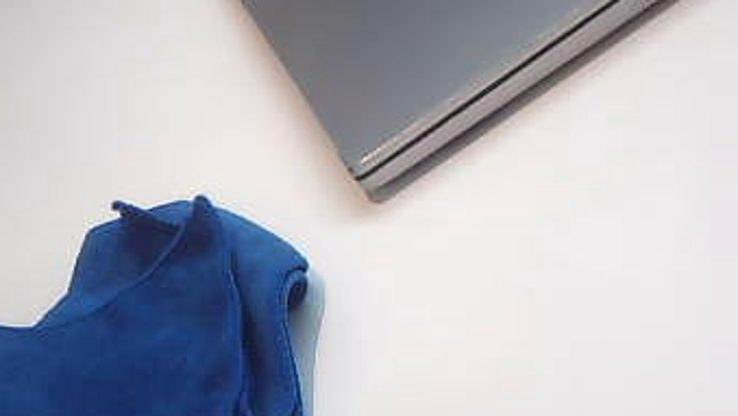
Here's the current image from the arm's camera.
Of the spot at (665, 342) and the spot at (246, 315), the spot at (665, 342) is lower.
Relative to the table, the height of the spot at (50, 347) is 15 millimeters.
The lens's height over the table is 207 millimeters.
